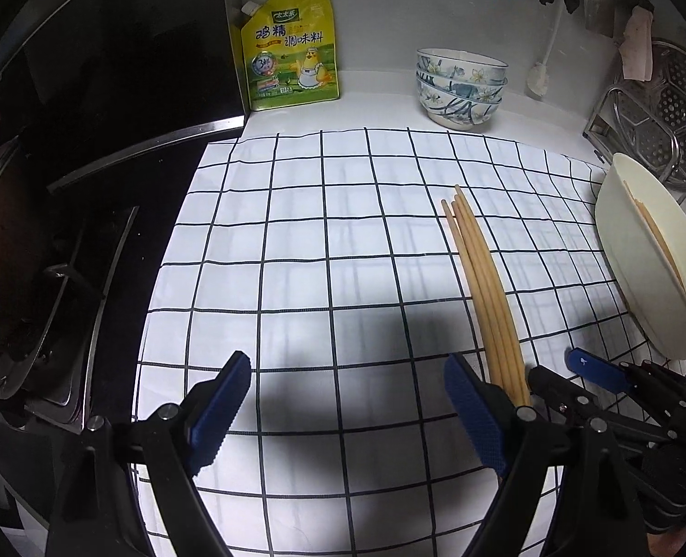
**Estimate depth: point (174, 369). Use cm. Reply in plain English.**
15.2 cm, roughly.

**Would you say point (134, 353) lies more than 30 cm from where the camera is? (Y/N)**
N

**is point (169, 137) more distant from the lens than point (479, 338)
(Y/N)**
Y

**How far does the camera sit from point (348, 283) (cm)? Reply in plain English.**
19.5 cm from the camera.

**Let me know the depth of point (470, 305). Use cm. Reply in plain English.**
Around 18.8 cm.

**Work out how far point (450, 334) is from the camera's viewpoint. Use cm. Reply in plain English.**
It's 17.7 cm away.

